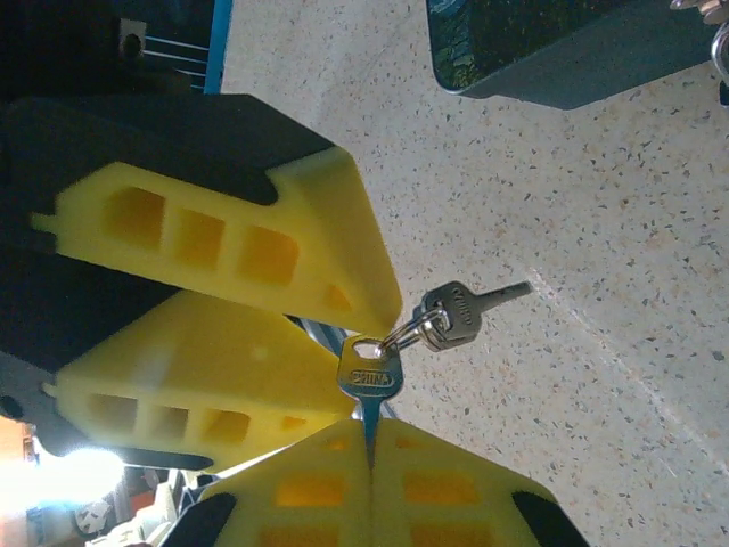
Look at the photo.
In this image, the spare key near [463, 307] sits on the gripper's right.
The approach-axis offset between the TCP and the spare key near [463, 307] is 25 mm.
